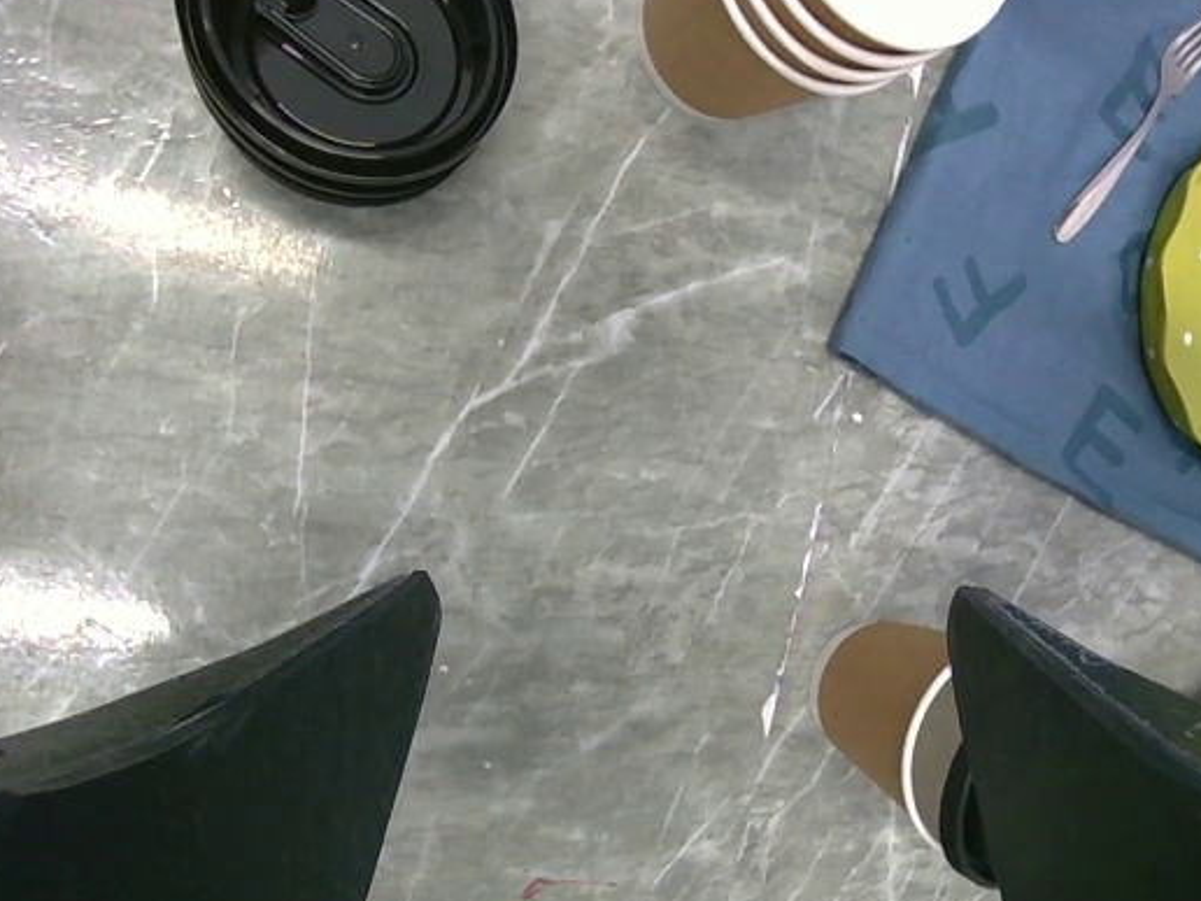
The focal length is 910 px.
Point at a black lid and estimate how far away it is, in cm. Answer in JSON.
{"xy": [352, 57], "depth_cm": 27.1}
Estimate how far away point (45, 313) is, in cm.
28.1
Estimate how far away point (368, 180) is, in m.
0.278
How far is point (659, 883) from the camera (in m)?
0.401
